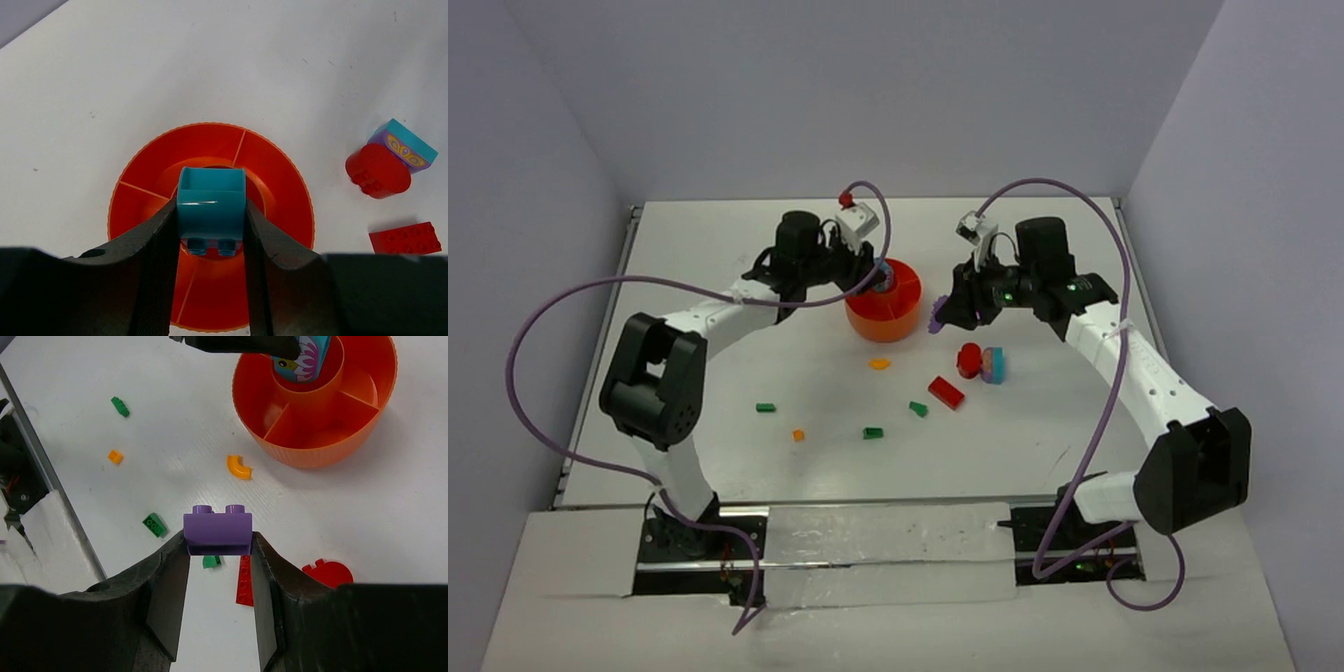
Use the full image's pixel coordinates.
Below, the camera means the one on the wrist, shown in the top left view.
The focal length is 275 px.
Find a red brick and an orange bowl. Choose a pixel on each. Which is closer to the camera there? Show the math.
Red brick: pixel (409, 238), depth ≈ 28.4 cm
Orange bowl: pixel (280, 161), depth ≈ 22.2 cm
Depths: 22.2 < 28.4
Closer: orange bowl
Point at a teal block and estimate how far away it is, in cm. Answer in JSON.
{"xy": [210, 199], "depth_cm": 12.7}
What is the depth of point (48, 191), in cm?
27.8
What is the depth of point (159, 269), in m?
0.093
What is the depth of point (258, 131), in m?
0.325
